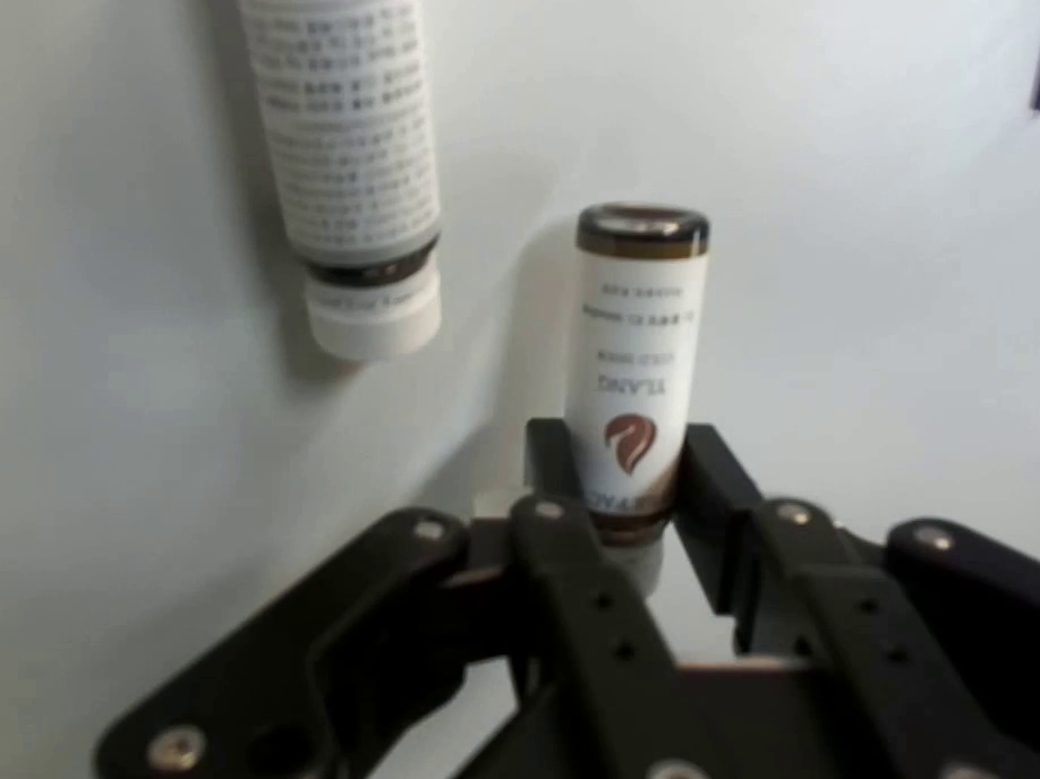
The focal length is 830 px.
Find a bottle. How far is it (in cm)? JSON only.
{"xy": [332, 22], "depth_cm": 10.0}
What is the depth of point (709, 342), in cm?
21.1
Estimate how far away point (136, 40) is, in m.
0.11
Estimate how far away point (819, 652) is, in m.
0.10
